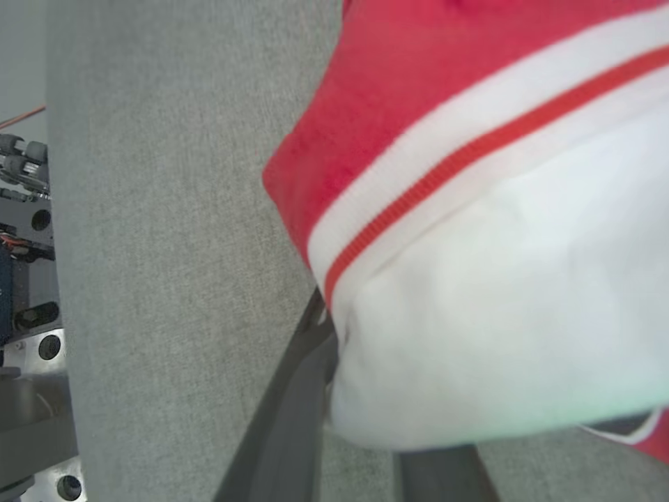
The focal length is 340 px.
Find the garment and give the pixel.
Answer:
(525,208)

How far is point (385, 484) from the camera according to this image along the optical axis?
0.105 meters

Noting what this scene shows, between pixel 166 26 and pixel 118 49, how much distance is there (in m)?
0.029

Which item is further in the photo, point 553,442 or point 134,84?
point 134,84

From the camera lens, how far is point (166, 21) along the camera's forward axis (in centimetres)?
16.2

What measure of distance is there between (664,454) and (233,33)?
0.696ft

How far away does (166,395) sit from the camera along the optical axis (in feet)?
0.433

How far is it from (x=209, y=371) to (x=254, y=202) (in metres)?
0.065

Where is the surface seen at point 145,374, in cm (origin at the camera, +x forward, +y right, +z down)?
(13.6, -7.5, 4.9)

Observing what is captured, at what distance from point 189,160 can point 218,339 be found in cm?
7.5

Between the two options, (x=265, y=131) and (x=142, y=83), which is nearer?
(x=265, y=131)

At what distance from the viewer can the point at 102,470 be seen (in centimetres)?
13.6

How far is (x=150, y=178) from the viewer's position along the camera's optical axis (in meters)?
0.150

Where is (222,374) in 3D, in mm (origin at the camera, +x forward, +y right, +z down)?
(126, -41, 45)

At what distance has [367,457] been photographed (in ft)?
0.353

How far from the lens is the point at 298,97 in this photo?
135 millimetres

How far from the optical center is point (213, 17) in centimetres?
15.4

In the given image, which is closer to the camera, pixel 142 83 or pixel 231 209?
pixel 231 209
